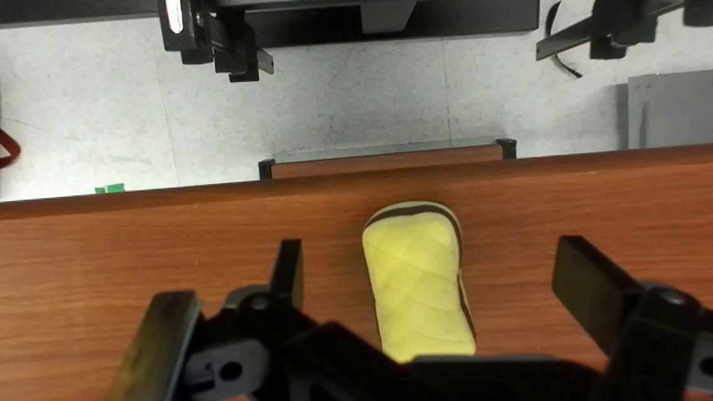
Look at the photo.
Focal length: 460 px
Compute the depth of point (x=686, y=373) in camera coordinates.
86 millimetres

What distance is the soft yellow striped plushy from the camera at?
239 millimetres

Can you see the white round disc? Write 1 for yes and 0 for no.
0

